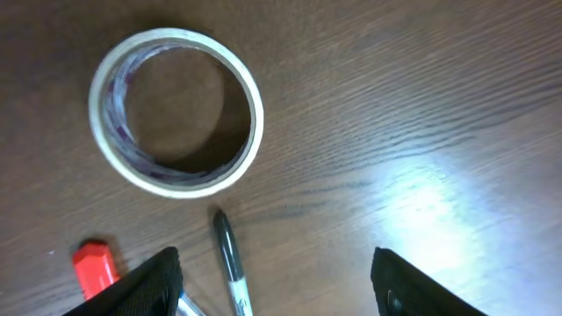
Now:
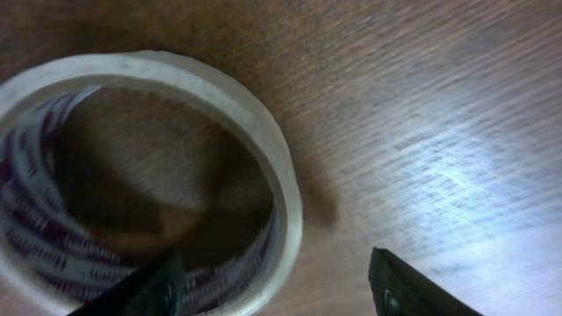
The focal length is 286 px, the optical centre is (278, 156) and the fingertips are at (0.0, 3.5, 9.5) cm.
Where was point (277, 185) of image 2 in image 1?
[250, 95]
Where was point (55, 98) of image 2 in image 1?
[146, 49]
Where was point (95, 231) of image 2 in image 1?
[140, 140]
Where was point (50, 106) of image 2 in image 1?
[138, 55]
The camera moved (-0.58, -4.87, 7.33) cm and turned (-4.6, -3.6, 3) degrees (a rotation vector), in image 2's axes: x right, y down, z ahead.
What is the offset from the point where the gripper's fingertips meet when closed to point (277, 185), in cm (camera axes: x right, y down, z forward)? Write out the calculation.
Match in image 1: (250, 95)
Lens distortion: small
With the camera's turn undone = (250, 95) rotated by (4.6, 3.6, -3) degrees = (264, 72)
Disparity in y = 72 - 185 = -113 px
Pixels from centre = 72 - 156 = -84 px
Depth = (focal length * move down - pixels from centre * move ahead) / disparity = (286 * (-4.87) - (-84) * 7.33) / (-113) = (-1392.82 - (-615.72)) / (-113) = -777.1 / (-113) = 6.9 cm
Right of the camera = (x - centre x) * depth / focal length = (277 - 278) * 6.9 / 286 = 0.0 cm
Down from the camera = (y - centre y) * depth / focal length = (185 - 156) * 6.9 / 286 = 0.7 cm
From the fingertips = (right, down, depth) - fingertips = (0.0, 0.7, 6.9) - (0.0, 3.5, 9.5) = (0.0, -2.8, -2.6) cm
Between the fingers? no
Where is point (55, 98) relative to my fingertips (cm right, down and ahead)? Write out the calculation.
Match in image 1: (146, 49)
Lens distortion: small
With the camera's turn undone = (146, 49) rotated by (4.6, 3.6, -3) degrees = (157, 32)
Disparity in x = 157 - 55 = 102 px
Pixels from centre = 157 - 278 = -121 px
Depth = (focal length * move right - pixels from centre * move ahead) / disparity = (286 * (-0.58) - (-121) * 7.33) / 102 = (-165.88 - (-886.93)) / 102 = 721.05 / 102 = 7.1 cm
Right of the camera = (x - centre x) * depth / focal length = (55 - 278) * 7.1 / 286 = -5.5 cm
Down from the camera = (y - centre y) * depth / focal length = (98 - 156) * 7.1 / 286 = -1.4 cm
From the fingertips = (right, down, depth) - fingertips = (-5.5, -1.4, 7.1) - (0.0, 3.5, 9.5) = (-5.5, -4.9, -2.4) cm
Between the fingers? no
